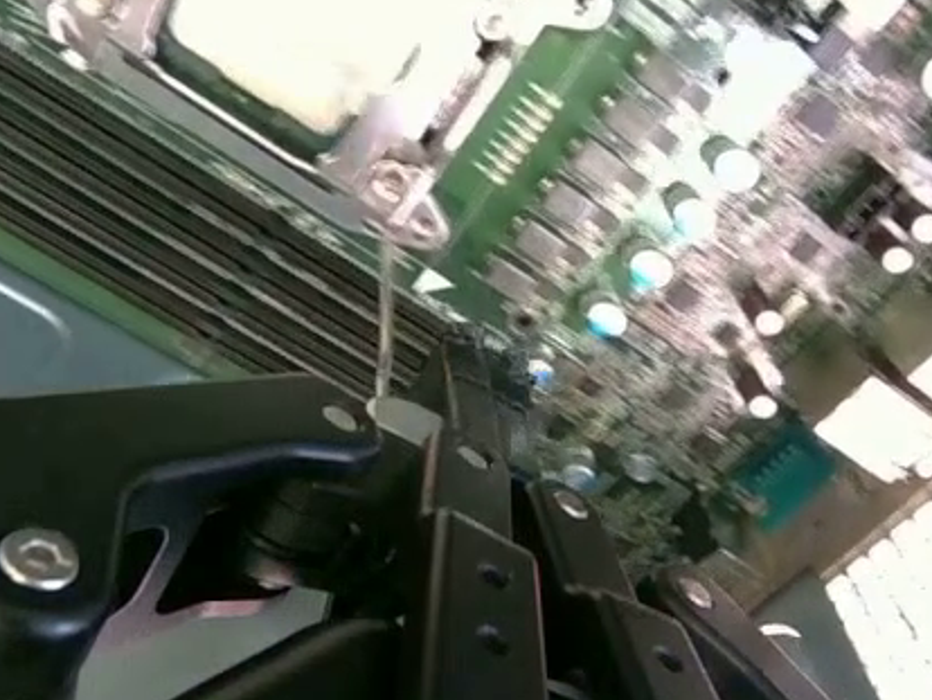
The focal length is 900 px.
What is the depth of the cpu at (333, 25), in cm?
17.3
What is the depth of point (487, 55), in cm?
17.6
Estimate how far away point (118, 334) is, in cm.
21.7
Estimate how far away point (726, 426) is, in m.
0.224
